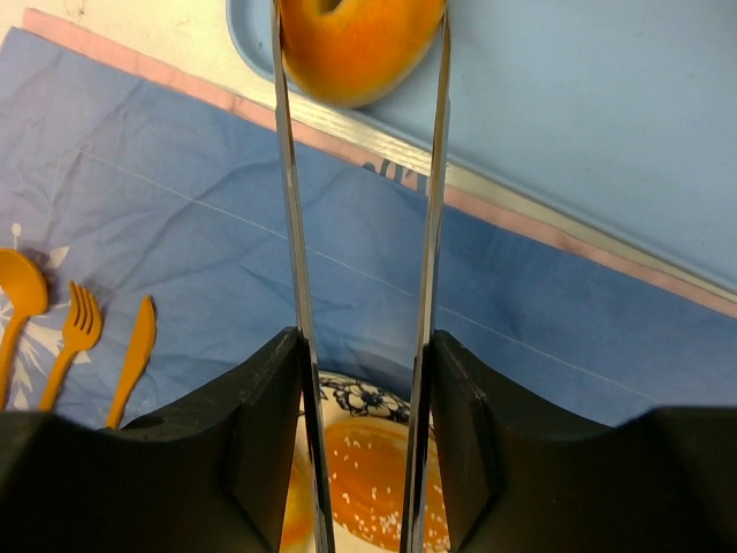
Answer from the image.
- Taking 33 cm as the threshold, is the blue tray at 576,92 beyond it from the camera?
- No
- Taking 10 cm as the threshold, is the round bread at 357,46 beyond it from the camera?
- Yes
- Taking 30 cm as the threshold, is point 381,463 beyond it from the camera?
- No
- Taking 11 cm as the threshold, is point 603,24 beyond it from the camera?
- Yes
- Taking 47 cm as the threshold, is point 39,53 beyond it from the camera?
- No
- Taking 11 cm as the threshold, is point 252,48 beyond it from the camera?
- Yes
